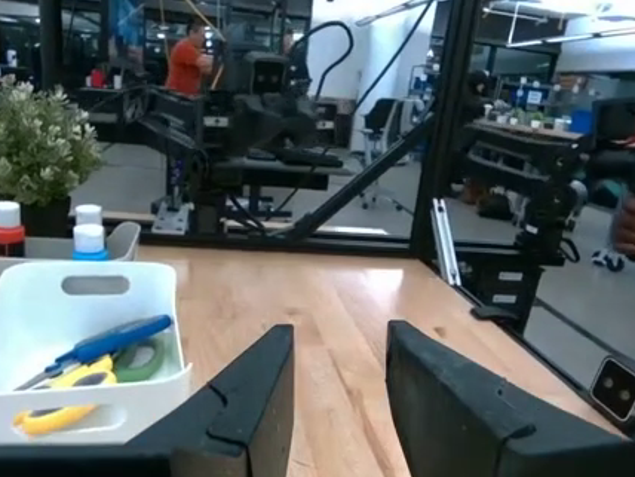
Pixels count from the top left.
**How far does the camera sit from pixel 410,158? Measure in cm.**
79.9 cm

**Compare the depth of pixel 454,97 and pixel 309,314; which is closer to the camera?**
pixel 309,314

**With pixel 576,312 as zero, what's the depth of pixel 374,36? Measure in cm.**
117.2 cm

**ok so pixel 71,37 and pixel 382,161, which one is further away from the camera in this shot**
pixel 71,37

**Give the 3D distance separating pixel 309,314 and pixel 410,158. Measure in cm.**
35.9 cm

**Using depth, how far is pixel 454,97 from pixel 382,161? Measure in cm.**
14.6 cm

